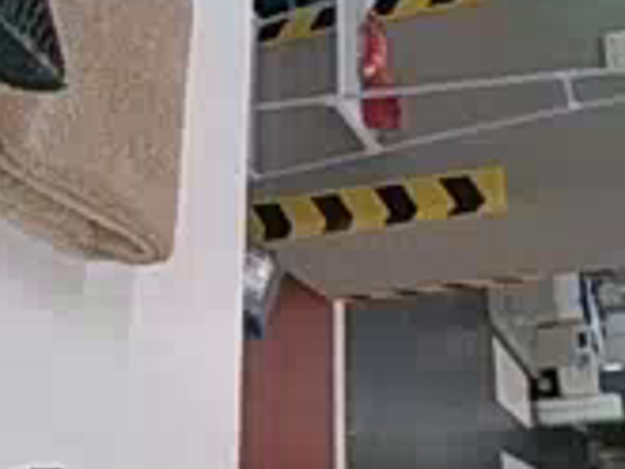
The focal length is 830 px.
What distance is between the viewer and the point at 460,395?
208.52 inches

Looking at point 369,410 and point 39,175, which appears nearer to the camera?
point 39,175

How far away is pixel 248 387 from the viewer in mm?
2479

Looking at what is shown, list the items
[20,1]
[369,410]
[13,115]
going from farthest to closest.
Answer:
[369,410]
[13,115]
[20,1]

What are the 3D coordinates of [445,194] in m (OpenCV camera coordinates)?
(0.369, -0.108, 2.260)

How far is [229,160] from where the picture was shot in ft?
2.06

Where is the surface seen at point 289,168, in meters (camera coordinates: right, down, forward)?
(-0.060, -0.189, 2.404)

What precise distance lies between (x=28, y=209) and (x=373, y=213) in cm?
196.6

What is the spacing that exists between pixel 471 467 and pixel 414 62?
3.66m

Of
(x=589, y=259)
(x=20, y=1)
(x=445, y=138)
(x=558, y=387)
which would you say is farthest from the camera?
(x=558, y=387)

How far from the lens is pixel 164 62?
18.23 inches

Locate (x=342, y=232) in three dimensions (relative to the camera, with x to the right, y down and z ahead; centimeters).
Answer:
(9.2, -0.3, 238.1)

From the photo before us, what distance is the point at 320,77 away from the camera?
2512 mm

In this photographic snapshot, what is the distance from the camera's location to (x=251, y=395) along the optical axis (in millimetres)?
2515

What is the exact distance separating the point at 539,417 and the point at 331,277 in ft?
21.98

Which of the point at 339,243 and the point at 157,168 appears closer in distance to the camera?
the point at 157,168

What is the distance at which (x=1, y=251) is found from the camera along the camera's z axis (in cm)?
39.3

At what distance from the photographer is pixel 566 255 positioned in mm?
2597

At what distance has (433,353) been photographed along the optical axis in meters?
4.78

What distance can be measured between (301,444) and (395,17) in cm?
143.8

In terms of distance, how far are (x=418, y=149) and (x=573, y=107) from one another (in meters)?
0.46

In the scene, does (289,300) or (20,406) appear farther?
(289,300)

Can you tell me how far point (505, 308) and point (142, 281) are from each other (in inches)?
266.80
